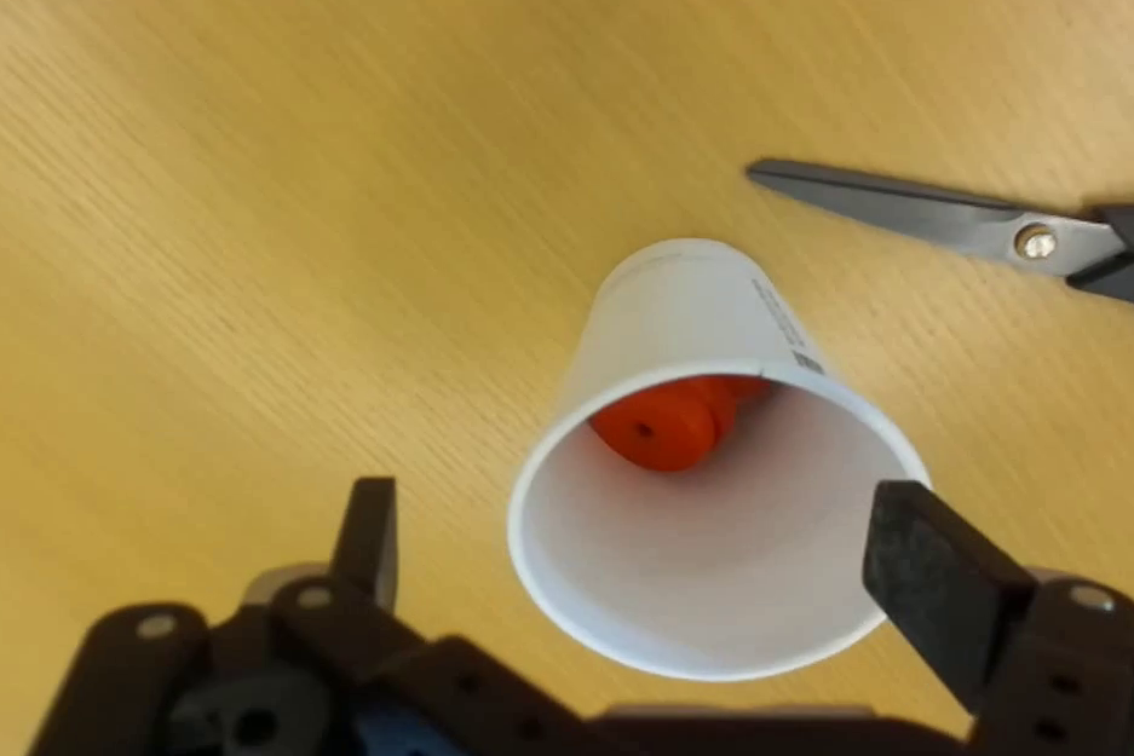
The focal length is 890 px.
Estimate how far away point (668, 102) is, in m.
0.254
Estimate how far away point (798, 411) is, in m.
0.261
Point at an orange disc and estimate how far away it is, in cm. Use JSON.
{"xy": [666, 423], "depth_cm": 26.5}
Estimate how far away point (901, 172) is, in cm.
25.4
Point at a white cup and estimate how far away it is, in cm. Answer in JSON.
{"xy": [692, 566], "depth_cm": 23.9}
